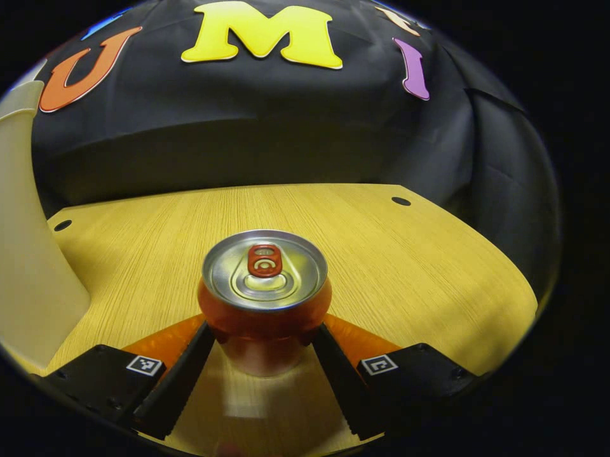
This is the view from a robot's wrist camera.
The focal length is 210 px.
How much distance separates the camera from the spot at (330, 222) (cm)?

33.4 centimetres

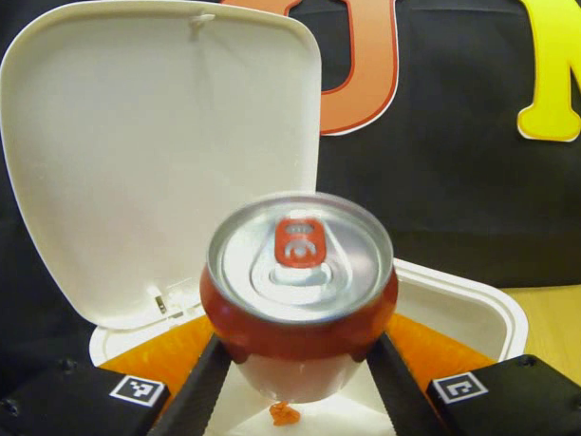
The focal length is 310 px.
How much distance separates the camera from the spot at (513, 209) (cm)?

37.9 centimetres

